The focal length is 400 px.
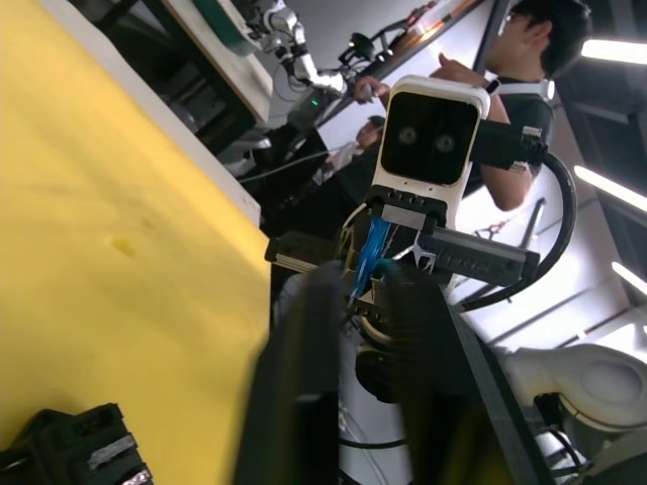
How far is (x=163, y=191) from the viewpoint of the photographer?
438mm

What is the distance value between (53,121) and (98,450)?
0.958 ft

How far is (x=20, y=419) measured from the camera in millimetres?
182

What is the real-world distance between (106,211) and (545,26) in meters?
1.028

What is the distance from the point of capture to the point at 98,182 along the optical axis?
1.125 feet

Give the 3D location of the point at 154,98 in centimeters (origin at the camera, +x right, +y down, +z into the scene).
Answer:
(-25.9, -22.3, 61.0)

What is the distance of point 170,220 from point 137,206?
0.042 m

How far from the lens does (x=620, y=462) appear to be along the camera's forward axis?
0.259m

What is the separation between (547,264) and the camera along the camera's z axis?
19.2cm

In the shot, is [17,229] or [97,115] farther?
[97,115]

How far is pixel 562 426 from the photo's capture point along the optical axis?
309mm

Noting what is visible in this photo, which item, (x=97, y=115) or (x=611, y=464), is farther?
(x=97, y=115)

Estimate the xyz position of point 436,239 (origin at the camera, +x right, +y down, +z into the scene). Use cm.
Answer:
(5.2, -0.2, 18.4)

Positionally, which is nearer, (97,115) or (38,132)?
(38,132)

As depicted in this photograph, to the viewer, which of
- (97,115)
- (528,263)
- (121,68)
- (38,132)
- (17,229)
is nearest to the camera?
(528,263)

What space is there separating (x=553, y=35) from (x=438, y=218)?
99.3cm

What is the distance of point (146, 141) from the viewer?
482mm

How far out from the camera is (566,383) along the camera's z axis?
12.54 inches

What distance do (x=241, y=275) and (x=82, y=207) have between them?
20.3 cm

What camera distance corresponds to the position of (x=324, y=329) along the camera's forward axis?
0.230 ft

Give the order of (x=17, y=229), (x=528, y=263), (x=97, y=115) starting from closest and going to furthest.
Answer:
(x=528, y=263), (x=17, y=229), (x=97, y=115)

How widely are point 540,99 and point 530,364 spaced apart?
2.526 feet

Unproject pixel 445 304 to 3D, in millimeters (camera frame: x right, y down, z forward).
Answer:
(24, 12, 77)
